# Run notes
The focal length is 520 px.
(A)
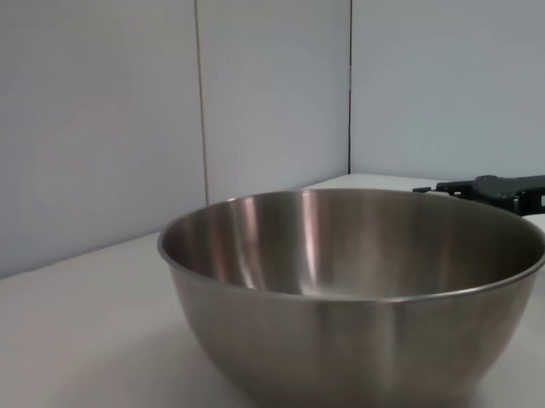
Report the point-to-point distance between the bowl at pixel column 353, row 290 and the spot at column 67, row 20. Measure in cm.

38.0

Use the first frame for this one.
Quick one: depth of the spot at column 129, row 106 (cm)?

58.5

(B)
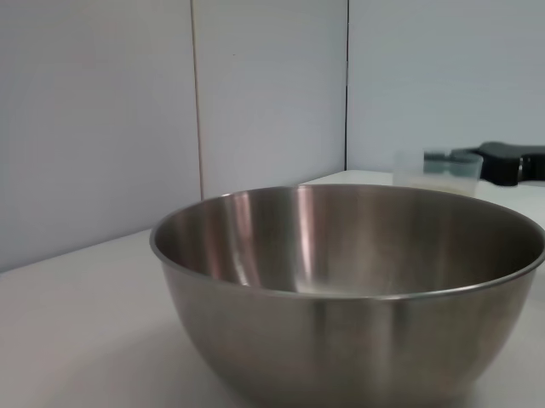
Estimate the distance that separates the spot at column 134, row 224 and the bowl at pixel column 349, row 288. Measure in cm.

31.1

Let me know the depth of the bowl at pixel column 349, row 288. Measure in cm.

39.8

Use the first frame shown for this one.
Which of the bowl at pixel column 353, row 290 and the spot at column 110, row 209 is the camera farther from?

spot at column 110, row 209

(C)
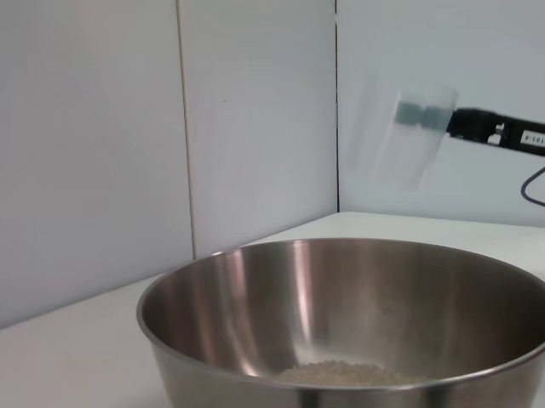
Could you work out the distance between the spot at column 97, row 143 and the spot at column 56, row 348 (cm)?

21.7

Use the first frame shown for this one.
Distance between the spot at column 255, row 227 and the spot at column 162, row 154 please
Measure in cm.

27.3

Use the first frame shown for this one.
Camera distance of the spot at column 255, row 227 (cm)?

39.8

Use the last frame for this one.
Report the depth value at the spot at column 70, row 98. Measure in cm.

52.3

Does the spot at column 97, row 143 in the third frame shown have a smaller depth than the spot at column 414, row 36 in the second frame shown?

Yes.

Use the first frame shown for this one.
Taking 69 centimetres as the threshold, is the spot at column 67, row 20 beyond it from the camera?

No.

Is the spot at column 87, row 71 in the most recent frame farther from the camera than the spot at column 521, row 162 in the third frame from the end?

No.

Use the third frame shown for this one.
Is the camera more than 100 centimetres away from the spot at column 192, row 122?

No.

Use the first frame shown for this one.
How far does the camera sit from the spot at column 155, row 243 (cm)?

59.6

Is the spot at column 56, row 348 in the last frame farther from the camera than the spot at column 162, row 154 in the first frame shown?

No.

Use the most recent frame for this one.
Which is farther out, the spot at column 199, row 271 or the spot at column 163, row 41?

spot at column 163, row 41

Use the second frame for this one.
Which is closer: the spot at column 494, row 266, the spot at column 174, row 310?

spot at column 494, row 266

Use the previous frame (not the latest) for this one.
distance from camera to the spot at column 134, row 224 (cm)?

61.5

